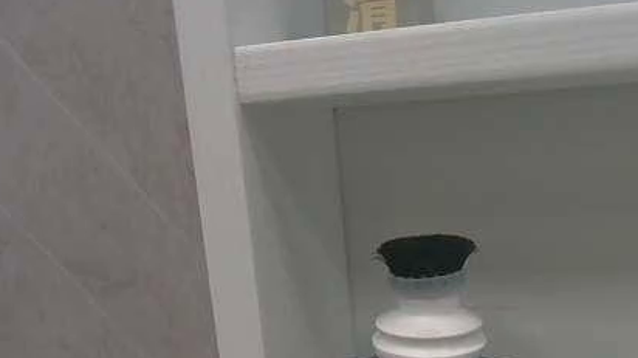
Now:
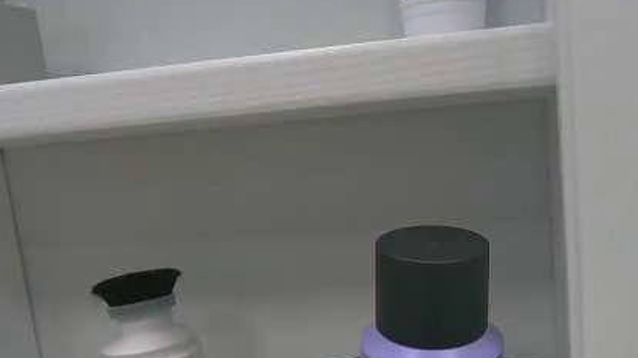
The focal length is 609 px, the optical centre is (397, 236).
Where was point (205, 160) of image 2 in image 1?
[572, 121]
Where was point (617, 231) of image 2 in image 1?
out of view
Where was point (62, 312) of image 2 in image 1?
[379, 287]
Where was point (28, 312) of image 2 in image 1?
[347, 286]
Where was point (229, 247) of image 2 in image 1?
[591, 220]
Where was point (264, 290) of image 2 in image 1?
[628, 269]
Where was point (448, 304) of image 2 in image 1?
out of view
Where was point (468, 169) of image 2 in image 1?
out of view
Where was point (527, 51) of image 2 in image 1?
out of view
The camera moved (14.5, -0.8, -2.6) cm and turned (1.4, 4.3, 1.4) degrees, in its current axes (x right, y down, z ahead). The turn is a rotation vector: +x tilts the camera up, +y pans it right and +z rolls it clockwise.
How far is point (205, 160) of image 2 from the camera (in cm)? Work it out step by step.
In image 1: (572, 121)
Lens distortion: small
Corrected for the turn = (572, 121) rotated by (-1.4, -4.3, -1.4) degrees = (520, 135)
Parallax in x = 520 − 205 = 315 px
Pixels from centre = 520 − 397 = 123 px
Depth = (focal length × move right − pixels from centre × move ahead) ÷ parallax = (609 × 14.5 − 123 × (-2.6)) ÷ 315 = (8830.5 − (-319.8)) ÷ 315 = 9150.3 ÷ 315 = 29.0 cm
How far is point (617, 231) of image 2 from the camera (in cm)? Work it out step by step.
In image 1: out of view, so can't triangulate
Depth by eye ≈ 16.3 cm
